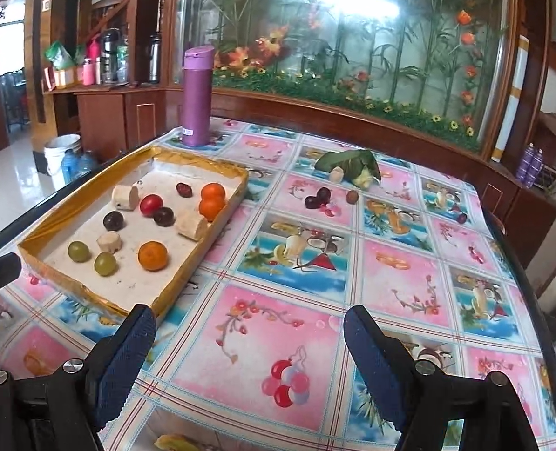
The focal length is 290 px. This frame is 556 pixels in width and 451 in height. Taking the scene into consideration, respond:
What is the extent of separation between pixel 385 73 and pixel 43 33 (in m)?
2.247

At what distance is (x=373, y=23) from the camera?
42.48 inches

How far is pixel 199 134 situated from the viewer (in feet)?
1.911

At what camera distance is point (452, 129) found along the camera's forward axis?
1.225 meters

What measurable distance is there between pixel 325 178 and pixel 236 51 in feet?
3.583

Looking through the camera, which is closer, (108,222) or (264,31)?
(108,222)

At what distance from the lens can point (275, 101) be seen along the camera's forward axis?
1305 mm

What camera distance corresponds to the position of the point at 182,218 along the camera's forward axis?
0.326 meters

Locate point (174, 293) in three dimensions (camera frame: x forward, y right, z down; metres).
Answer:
(0.247, -0.094, 0.063)

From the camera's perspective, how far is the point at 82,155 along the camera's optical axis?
4.554 feet

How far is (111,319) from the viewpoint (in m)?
0.220

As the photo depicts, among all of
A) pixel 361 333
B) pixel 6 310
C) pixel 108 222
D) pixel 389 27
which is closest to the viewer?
pixel 361 333

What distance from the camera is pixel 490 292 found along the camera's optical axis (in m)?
0.342

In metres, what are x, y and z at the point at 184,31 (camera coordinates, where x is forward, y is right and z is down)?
(1.254, -0.481, -1.078)

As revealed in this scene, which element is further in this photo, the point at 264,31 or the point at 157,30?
the point at 157,30

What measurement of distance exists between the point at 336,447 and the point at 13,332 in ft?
0.990

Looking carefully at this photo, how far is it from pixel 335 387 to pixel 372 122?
1.283 metres

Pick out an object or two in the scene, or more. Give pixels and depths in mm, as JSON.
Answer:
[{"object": "tray", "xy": [179, 283], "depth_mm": 253}]
